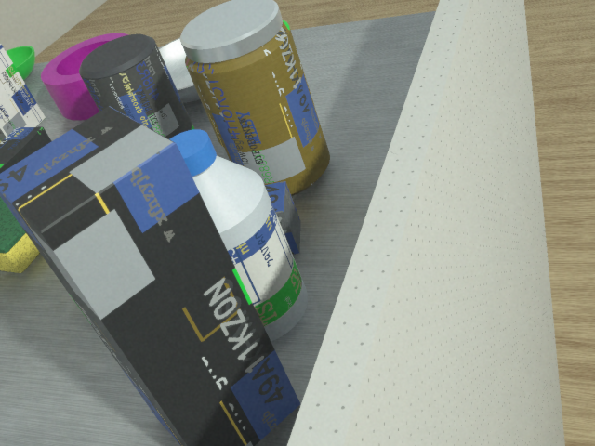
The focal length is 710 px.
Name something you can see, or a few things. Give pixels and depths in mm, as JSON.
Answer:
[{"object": "can", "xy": [136, 84], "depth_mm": 627}]

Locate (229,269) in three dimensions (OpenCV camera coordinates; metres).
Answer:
(-0.034, 0.023, 0.354)

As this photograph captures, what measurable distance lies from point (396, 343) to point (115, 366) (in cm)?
26.7

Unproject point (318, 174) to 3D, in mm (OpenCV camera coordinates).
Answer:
(17, -40, 587)

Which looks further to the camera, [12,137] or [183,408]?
[12,137]

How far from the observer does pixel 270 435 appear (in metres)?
0.419

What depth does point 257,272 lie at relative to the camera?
1.443 feet

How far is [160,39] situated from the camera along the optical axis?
334.9 cm

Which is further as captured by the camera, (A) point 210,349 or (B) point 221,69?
(B) point 221,69

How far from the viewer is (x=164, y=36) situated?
11.029 ft

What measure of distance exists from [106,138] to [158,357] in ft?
0.353

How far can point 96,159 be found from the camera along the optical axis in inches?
12.48

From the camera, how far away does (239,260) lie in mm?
429

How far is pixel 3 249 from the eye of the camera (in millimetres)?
599

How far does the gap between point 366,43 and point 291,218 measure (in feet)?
1.009

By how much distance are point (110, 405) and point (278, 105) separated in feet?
0.803

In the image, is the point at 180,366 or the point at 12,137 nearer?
the point at 180,366

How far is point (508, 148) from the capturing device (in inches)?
24.44
